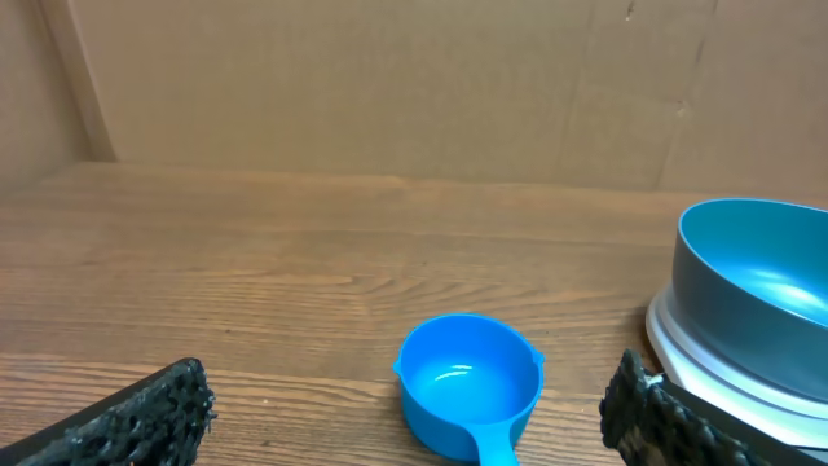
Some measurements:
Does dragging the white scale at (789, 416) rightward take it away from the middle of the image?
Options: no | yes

yes

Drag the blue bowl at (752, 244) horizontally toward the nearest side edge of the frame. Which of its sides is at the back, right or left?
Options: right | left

left

